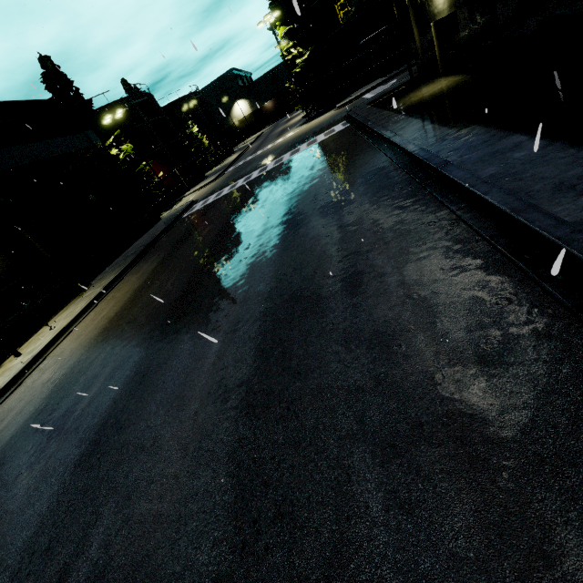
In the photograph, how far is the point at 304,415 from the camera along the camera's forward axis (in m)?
3.79

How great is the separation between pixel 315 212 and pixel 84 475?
847 cm

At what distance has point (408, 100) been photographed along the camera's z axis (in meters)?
14.9

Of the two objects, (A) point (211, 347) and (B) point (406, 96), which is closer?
(A) point (211, 347)

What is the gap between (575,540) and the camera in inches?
78.5

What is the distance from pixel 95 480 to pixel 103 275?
17.0 meters

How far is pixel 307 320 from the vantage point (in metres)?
5.32

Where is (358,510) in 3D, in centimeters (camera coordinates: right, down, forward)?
(62, 204, 272)

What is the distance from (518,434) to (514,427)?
0.20 feet

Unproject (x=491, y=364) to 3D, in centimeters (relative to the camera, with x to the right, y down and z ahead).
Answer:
(216, 79, 315)

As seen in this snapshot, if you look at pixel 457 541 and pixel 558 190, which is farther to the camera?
pixel 558 190

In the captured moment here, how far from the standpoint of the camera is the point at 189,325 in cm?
750

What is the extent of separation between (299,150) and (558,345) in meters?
21.5

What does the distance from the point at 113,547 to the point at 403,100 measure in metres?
19.8

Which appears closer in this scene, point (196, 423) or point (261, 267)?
point (196, 423)

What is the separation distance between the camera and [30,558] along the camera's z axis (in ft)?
13.6

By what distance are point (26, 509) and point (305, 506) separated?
17.5 ft

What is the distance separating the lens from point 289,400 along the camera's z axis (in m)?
4.10

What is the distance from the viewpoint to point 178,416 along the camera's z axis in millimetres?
4973

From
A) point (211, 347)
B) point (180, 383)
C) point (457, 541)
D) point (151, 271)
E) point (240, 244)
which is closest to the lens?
point (457, 541)

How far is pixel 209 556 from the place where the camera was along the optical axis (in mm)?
3035

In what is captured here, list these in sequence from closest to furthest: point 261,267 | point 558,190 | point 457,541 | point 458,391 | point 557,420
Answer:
1. point 457,541
2. point 557,420
3. point 458,391
4. point 558,190
5. point 261,267

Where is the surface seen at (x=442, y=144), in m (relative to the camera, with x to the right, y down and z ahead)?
(4.16, -4.06, 8.04)
